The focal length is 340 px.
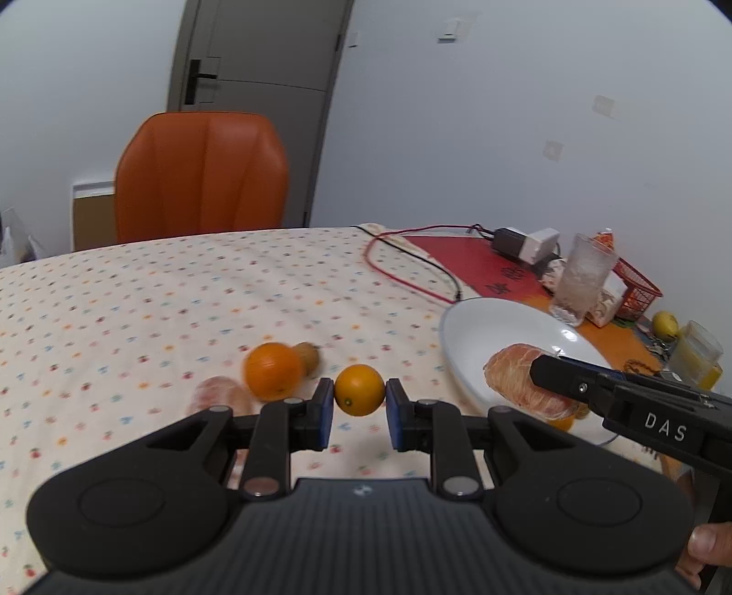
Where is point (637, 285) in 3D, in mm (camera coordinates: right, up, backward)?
(507, 37, -474)

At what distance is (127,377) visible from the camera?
0.22m

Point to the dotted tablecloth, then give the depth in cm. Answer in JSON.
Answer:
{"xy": [160, 293], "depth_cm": 31.4}

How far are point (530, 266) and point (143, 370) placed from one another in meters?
0.68

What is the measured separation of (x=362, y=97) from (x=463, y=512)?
174.2cm

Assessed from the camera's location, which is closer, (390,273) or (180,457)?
(180,457)

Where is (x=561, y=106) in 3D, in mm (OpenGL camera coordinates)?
(539, 540, -687)

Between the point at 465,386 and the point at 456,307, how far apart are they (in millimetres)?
111

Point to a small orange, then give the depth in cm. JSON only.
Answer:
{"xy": [359, 389], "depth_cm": 14.6}

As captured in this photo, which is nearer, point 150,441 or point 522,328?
point 150,441

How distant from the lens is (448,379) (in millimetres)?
297

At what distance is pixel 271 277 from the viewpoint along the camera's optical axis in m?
0.38

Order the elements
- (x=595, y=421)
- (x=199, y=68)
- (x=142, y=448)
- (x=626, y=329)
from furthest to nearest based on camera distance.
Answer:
(x=199, y=68), (x=626, y=329), (x=595, y=421), (x=142, y=448)

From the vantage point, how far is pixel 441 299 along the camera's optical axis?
398 mm

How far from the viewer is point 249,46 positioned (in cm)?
127.7

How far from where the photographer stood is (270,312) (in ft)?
1.06

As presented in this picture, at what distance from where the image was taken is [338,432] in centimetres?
22.8

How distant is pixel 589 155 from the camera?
0.66m

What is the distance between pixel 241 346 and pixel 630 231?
84.4cm
